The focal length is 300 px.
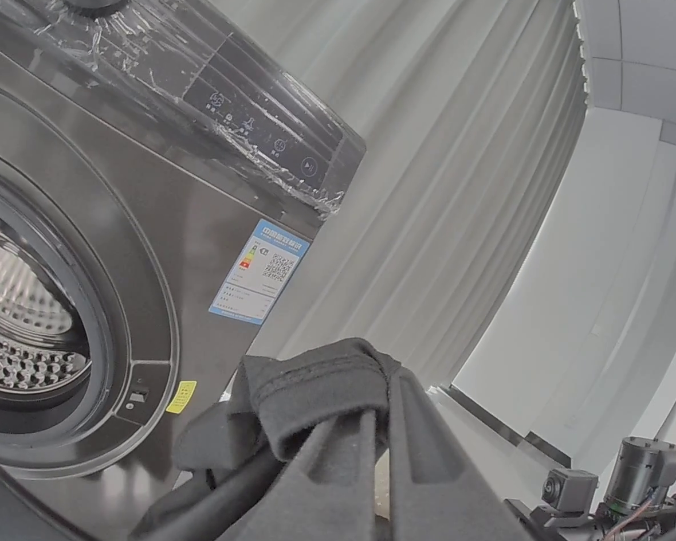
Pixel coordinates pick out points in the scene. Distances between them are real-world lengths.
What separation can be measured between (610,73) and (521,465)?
10.005 feet

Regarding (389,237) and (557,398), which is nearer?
(389,237)

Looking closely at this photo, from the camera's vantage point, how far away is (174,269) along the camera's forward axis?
26.0cm

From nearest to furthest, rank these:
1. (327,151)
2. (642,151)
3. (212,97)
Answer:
(212,97) → (327,151) → (642,151)

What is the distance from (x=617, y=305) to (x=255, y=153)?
2.687 metres

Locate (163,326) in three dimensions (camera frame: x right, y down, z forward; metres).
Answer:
(-0.174, 0.060, 0.282)

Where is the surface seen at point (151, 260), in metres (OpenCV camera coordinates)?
(-0.165, -0.004, 0.246)

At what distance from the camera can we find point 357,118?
73.5 centimetres

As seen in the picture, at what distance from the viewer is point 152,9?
148 mm

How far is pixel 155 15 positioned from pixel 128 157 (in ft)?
0.358

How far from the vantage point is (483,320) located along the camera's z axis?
2.114m

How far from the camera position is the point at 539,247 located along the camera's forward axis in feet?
6.986

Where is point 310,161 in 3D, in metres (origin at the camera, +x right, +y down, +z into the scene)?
(-0.028, -0.103, 0.274)

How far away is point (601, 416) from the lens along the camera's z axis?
66.77 inches

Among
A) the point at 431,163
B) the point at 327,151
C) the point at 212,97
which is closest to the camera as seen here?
the point at 212,97

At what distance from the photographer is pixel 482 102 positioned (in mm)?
989

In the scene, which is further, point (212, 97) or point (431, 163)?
point (431, 163)

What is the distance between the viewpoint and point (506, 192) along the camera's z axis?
1.441 metres

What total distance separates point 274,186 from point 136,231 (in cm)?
12.9

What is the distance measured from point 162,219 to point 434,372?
2.049m

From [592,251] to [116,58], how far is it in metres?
2.760

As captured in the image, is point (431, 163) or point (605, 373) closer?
point (431, 163)

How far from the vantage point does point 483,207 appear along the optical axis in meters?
1.339
